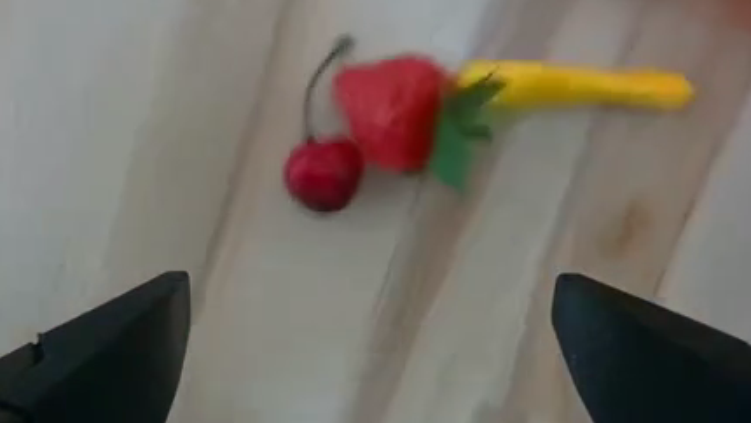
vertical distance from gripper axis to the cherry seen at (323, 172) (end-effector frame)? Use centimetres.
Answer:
up by 0.9 cm
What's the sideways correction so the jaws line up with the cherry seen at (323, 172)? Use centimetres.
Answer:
left by 1.0 cm
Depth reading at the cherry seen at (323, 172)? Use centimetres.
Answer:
15.5 cm
